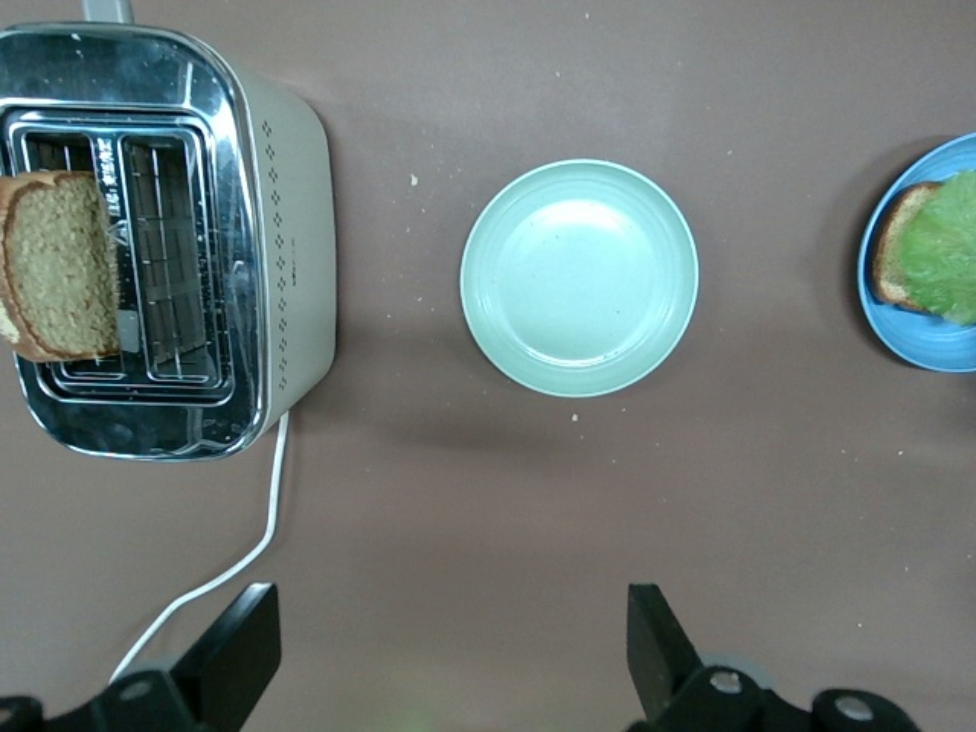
<question>To get the toaster centred in the shot as soon as possible, should the camera turn left or right?</question>
<answer>Left</answer>
<question>After the wrist spins the camera 360 degrees about its viewing axis, where does the toaster appear, right or left?</question>
<answer>Left</answer>
